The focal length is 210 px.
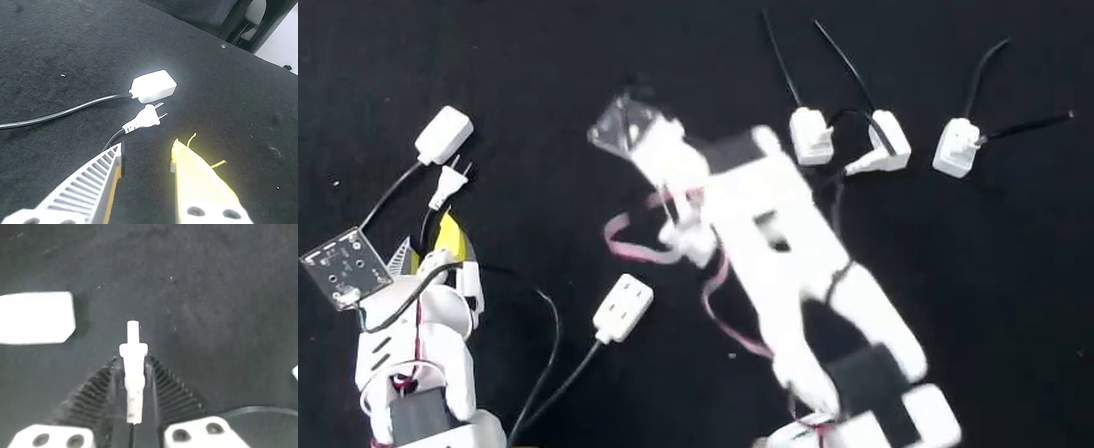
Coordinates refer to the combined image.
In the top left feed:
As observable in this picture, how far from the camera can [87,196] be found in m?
0.082

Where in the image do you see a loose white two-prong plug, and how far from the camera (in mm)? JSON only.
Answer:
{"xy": [144, 119], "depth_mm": 216}

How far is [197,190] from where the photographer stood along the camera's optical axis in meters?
0.086

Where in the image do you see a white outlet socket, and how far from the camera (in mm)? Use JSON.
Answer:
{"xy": [153, 86], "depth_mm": 237}

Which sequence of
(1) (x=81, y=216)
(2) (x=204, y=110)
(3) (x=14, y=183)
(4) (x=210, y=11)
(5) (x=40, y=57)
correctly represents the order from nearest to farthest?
(1) (x=81, y=216), (3) (x=14, y=183), (5) (x=40, y=57), (2) (x=204, y=110), (4) (x=210, y=11)

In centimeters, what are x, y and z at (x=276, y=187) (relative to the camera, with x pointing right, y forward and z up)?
(14.2, 22.7, -8.3)

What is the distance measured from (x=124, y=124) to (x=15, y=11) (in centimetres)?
21.4

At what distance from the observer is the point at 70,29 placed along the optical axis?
0.926ft

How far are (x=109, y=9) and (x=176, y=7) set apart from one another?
0.217 meters

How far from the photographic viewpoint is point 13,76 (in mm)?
214

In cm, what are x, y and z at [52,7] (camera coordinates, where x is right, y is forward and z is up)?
(-12.8, 30.0, 14.3)

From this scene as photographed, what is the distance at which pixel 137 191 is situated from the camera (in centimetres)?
18.5

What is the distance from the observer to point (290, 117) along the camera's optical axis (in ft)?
0.986

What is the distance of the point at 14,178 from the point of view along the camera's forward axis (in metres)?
0.164

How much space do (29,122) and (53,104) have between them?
0.100 feet

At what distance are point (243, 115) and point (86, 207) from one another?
252 millimetres

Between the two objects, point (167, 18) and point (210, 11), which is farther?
point (210, 11)

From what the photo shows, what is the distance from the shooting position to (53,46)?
256 mm

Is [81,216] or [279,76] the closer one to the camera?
[81,216]
